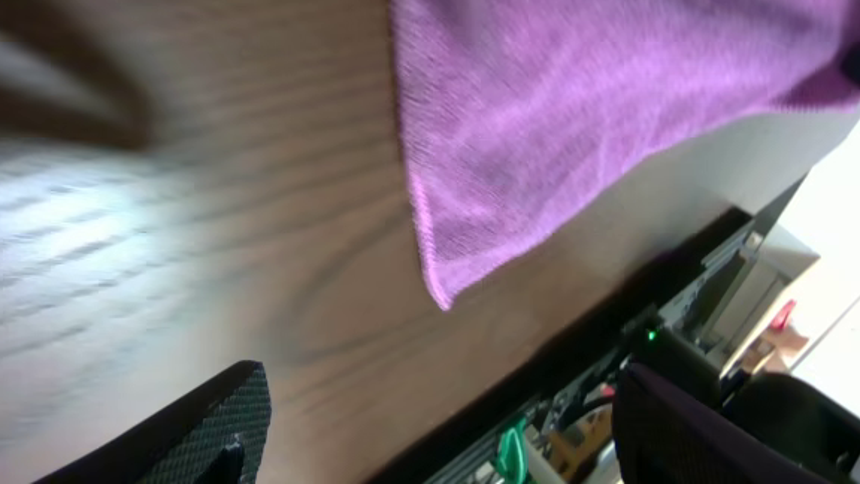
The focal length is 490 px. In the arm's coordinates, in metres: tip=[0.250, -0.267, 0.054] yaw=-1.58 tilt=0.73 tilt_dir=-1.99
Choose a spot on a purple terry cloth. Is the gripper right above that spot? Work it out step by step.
Purple terry cloth: pixel (587, 51)
Going straight down, the gripper lands at: (279, 211)
Offset right in the image ~ 0.113 m
Offset up in the image ~ 0.021 m
Image right, in the arm's axes = (cos(yaw), sin(yaw)) = (cos(-1.58), sin(-1.58)) = (-0.009, -1.000)
Image up, in the arm's axes = (-sin(yaw), cos(yaw)) = (1.000, -0.009)
Move = offset right * image right + offset up * image up = 0.113 * (-0.009, -1.000) + 0.021 * (1.000, -0.009) = (0.020, -0.113) m
New position = tip + move = (0.250, -0.267) + (0.020, -0.113) = (0.270, -0.380) m
Distance to move = sqrt(0.020**2 + (-0.113)**2) = 0.115 m
Lined up (within 0.02 m)? 0.115 >= 0.02, so no
